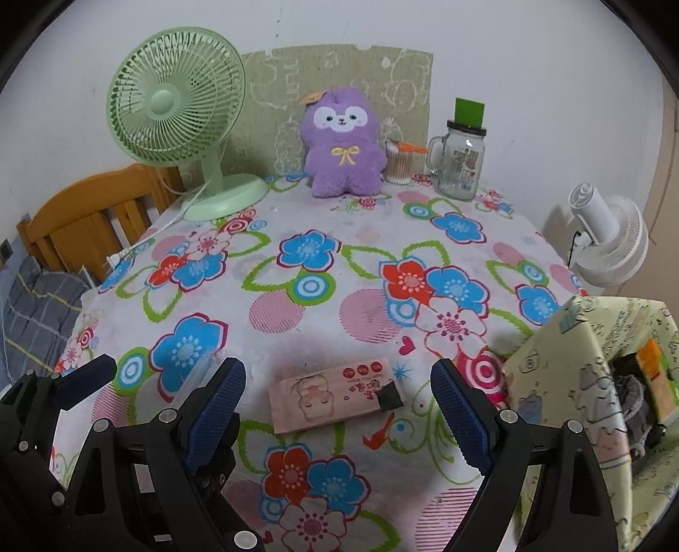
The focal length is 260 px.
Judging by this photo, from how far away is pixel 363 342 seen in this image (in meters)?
0.21

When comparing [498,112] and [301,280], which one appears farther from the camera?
[498,112]

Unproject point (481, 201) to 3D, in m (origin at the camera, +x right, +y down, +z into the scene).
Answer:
(0.271, -0.169, 0.420)

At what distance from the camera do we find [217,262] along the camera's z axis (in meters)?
0.30

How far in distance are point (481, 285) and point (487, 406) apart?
216 mm

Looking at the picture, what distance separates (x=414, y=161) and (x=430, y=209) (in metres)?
0.13

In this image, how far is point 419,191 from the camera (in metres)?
0.43

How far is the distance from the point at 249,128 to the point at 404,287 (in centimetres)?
45.1

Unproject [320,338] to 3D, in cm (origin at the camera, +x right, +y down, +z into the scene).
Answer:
(-1.4, 3.9, 21.5)

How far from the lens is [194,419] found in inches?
2.71

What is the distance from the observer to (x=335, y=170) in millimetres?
382

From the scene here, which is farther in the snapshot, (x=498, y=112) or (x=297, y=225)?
(x=498, y=112)

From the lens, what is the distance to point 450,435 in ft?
0.49

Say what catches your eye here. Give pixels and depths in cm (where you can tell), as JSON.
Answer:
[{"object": "printed cloth box", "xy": [594, 382]}, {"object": "purple plush", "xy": [340, 144], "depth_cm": 36.9}, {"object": "flowered tablecloth", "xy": [297, 263], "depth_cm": 29.0}]

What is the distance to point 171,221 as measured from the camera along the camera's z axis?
393mm

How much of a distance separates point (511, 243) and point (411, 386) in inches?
11.01

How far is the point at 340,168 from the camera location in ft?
1.25

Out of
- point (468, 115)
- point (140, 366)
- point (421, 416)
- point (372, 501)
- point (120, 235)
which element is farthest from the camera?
point (120, 235)
